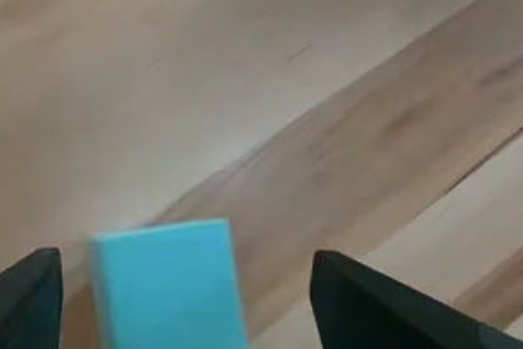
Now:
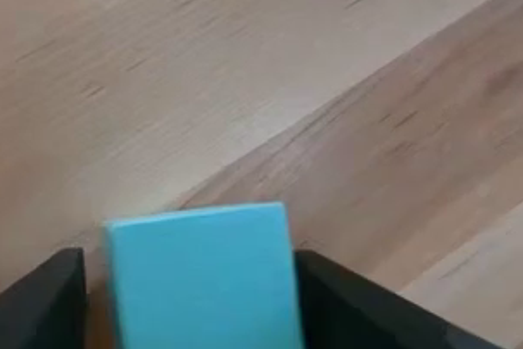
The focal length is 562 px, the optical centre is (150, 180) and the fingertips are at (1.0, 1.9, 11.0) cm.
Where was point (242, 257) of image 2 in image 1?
[197, 264]
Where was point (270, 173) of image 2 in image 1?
[221, 195]
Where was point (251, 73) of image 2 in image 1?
[207, 116]
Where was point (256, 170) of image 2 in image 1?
[211, 193]
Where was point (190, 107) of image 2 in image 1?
[160, 144]
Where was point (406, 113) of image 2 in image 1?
[324, 148]
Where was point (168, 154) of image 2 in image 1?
[143, 181]
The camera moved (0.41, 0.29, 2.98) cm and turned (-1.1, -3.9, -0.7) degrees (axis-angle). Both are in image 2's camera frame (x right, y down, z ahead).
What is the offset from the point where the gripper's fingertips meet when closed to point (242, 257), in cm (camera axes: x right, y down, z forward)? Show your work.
In image 1: (197, 264)
Lens distortion: small
Without the rotation = (197, 264) rotated by (1.1, 3.9, 0.7) degrees = (235, 254)
Shift in x = 235 - 242 = -7 px, too small to triangulate
Estimated depth: about 9.0 cm
Right of the camera = (x - centre x) * depth / focal length = (242 - 150) * 9.0 / 562 = 1.5 cm
Down from the camera = (y - centre y) * depth / focal length = (257 - 180) * 9.0 / 562 = 1.2 cm
Offset = (right, down, depth) - fingertips = (1.5, 1.2, 9.0) - (1.0, 1.9, 11.0) = (0.5, -0.7, -2.0) cm
Is that point where the fingertips would close? maybe
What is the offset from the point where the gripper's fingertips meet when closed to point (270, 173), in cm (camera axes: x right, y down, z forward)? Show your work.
In image 1: (221, 195)
Lens distortion: small
Without the rotation = (221, 195) rotated by (1.1, 3.9, 0.7) degrees = (260, 185)
Shift in y = 185 - 173 = 12 px
Pixels from centre = 185 - 180 = 5 px
Depth = (focal length * move down - pixels from centre * move ahead) / shift = (562 * 0.29 - 5 * 2.98) / 12 = (162.98 - 14.9) / 12 = 148.08 / 12 = 12.3 cm
Right of the camera = (x - centre x) * depth / focal length = (270 - 150) * 12.3 / 562 = 2.6 cm
Down from the camera = (y - centre y) * depth / focal length = (173 - 180) * 12.3 / 562 = -0.2 cm
Offset = (right, down, depth) - fingertips = (2.6, -0.2, 12.3) - (1.0, 1.9, 11.0) = (1.6, -2.1, 1.3) cm
Is that point where the fingertips would close? no
